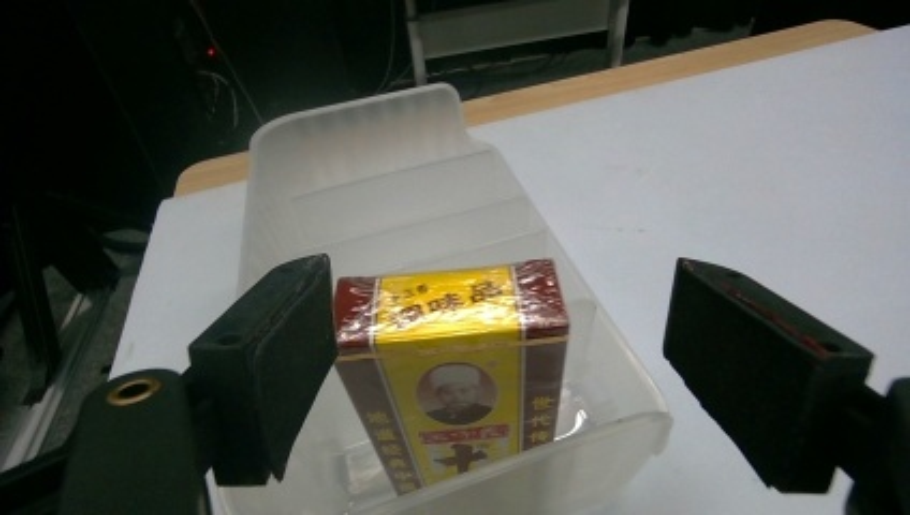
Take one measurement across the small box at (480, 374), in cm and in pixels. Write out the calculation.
Physical size ≈ 5.8 cm
Edge pixels: (346, 387), (561, 367)
Size in pixels = sqrt((561 - 346)^2 + (387 - 367)^2) = 216 px
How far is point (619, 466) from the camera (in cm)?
15.6
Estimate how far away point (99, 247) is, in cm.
124.1
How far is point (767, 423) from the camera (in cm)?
7.2
